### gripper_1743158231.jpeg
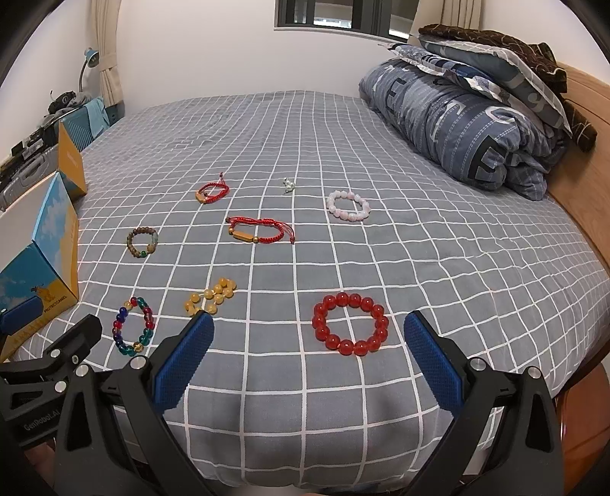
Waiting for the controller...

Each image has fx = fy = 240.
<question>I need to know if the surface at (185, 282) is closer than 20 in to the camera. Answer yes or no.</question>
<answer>yes</answer>
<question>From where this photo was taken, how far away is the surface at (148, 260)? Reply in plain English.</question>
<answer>The surface at (148, 260) is at a depth of 10.0 in.</answer>
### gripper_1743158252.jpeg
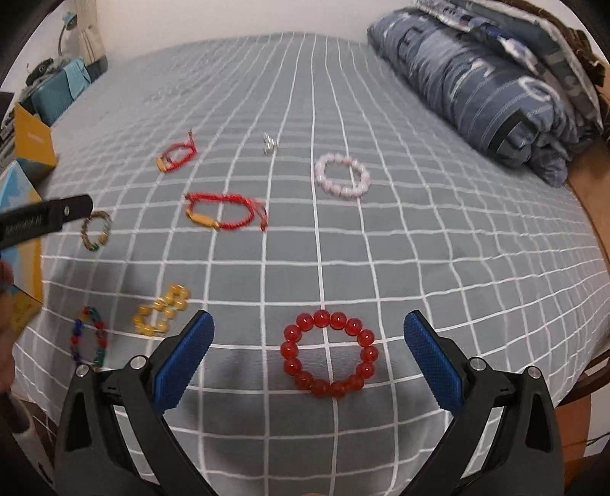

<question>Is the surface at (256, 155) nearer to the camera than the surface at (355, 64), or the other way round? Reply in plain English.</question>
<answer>Between the surface at (355, 64) and the surface at (256, 155), the one more in the foreground is the surface at (256, 155).</answer>
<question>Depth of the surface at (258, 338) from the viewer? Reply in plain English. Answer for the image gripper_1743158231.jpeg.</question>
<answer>The surface at (258, 338) appears at a camera distance of 7.8 in.</answer>
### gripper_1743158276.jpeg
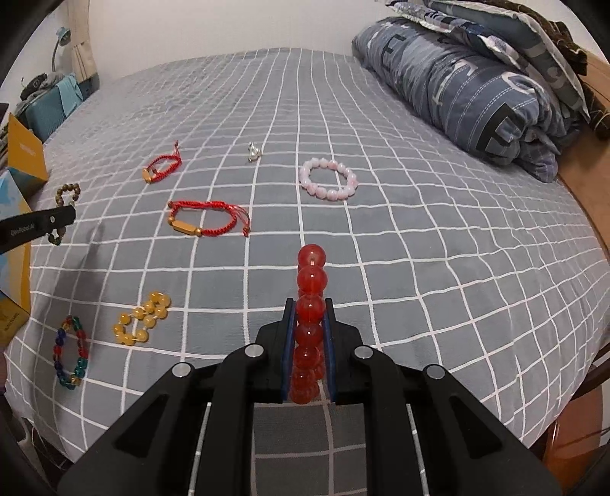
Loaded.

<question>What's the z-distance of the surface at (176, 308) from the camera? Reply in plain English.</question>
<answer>The surface at (176, 308) lies at roughly 6.3 in from the camera.</answer>
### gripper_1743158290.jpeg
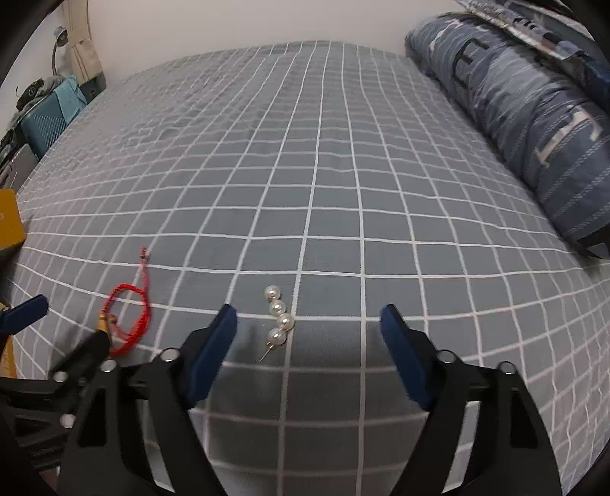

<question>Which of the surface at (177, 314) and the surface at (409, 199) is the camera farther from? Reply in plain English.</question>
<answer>Given the surface at (177, 314) and the surface at (409, 199), the farther one from the lens is the surface at (409, 199).</answer>
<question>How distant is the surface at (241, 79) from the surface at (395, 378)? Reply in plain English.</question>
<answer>A straight line from the surface at (395, 378) to the surface at (241, 79) would be 27.1 in long.</answer>
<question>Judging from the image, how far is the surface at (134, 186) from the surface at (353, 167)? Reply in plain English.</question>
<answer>The straight-line distance between the surface at (134, 186) and the surface at (353, 167) is 11.7 in.</answer>
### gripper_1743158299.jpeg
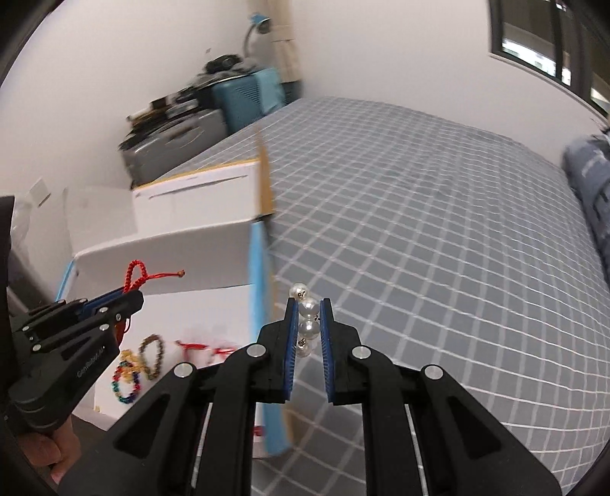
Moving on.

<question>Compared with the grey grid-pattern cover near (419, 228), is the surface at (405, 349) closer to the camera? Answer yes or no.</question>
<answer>yes</answer>
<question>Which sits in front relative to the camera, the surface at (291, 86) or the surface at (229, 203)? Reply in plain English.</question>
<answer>For the surface at (291, 86) versus the surface at (229, 203), closer to the camera is the surface at (229, 203).</answer>
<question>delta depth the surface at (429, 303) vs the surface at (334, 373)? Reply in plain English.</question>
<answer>The surface at (429, 303) sits deeper in the scene than the surface at (334, 373), by 9.1 in.</answer>
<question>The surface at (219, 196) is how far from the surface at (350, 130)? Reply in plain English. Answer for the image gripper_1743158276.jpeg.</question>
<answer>The vector from the surface at (350, 130) to the surface at (219, 196) has a length of 10.5 in.</answer>
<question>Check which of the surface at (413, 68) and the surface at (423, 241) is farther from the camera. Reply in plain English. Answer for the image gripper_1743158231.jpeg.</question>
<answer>Comparing how far the surface at (413, 68) and the surface at (423, 241) are from the camera, the farther is the surface at (413, 68).</answer>
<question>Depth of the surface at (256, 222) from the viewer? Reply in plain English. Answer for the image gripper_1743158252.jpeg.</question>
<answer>Along the camera's viewing axis, the surface at (256, 222) is 8.8 in out.</answer>
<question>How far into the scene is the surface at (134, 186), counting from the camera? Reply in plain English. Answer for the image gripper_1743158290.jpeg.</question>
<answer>The surface at (134, 186) appears at a camera distance of 9.8 in.</answer>
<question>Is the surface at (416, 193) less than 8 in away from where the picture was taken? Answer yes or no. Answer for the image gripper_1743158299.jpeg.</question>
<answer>no</answer>
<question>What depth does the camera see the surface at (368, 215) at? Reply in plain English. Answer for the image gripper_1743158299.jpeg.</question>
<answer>Seen from the camera, the surface at (368, 215) lies at a depth of 17.7 in.</answer>
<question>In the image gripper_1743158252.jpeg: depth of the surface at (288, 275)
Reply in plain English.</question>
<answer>The surface at (288, 275) appears at a camera distance of 7.9 in.</answer>
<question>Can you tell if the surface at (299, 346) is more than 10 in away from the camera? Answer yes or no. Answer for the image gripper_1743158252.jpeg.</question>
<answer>no</answer>
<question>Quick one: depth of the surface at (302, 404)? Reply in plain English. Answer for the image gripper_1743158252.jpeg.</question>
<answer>The surface at (302, 404) appears at a camera distance of 5.6 in.</answer>
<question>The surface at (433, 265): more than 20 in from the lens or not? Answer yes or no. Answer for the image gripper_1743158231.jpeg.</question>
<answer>no</answer>
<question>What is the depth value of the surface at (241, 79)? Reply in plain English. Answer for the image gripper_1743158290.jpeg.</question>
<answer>In camera coordinates, the surface at (241, 79) has a depth of 19.3 in.</answer>
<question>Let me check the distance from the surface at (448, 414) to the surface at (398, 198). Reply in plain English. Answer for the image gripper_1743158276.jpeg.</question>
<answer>The actual distance between the surface at (448, 414) and the surface at (398, 198) is close to 9.7 in.</answer>
